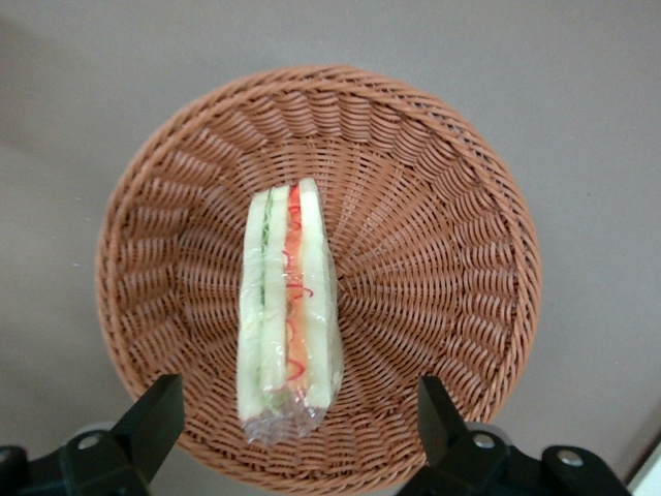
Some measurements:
Operator: Say the depth of the round reddish-brown wicker basket at (444, 258). [millimeters]
Robot: Depth: 296 mm.
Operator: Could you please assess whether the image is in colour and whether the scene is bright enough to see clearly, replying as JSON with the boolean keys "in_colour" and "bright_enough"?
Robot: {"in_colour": true, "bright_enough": true}
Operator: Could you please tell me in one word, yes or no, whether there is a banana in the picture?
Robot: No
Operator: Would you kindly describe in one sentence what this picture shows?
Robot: A plastic-wrapped white-bread sandwich lies in a round reddish-brown woven basket on a plain grey surface, with two black gripper fingers at the bottom edge.
Operator: The round reddish-brown wicker basket at (444, 258) and the plastic-wrapped triangular white-bread sandwich at (288, 316): distance (millimeters)?
Robot: Estimated: 136 mm.
